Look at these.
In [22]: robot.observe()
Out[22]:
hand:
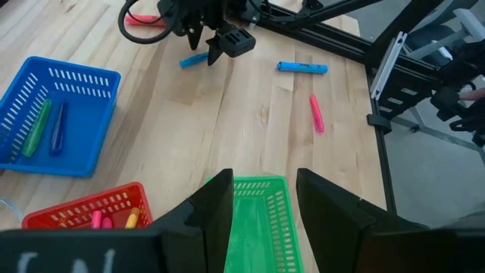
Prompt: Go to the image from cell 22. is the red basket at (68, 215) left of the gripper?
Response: yes

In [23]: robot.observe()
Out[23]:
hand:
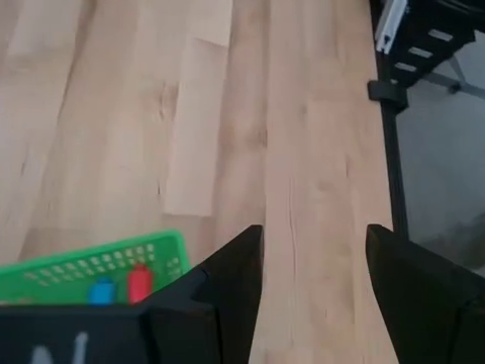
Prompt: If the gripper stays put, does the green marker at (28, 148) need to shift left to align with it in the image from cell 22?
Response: no

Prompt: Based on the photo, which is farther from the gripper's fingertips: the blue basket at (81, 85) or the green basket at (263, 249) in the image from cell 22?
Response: blue basket

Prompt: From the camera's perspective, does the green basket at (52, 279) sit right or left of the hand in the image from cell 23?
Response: left

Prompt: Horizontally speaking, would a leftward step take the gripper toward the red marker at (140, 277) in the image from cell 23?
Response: yes

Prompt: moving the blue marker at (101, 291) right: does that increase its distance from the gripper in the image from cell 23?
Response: no

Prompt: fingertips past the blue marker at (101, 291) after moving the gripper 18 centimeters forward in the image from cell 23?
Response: yes

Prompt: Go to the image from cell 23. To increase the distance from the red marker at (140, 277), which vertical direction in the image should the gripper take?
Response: up

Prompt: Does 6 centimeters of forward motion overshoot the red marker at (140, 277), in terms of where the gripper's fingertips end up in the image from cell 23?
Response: no

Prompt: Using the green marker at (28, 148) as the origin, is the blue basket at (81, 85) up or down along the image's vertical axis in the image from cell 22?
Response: up

